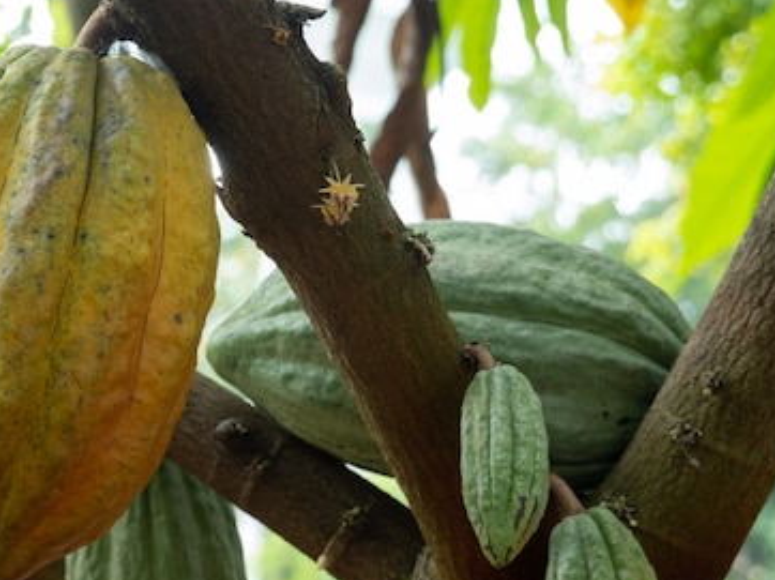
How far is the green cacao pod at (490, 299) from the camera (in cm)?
67.6
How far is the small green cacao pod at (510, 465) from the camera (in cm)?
48.9
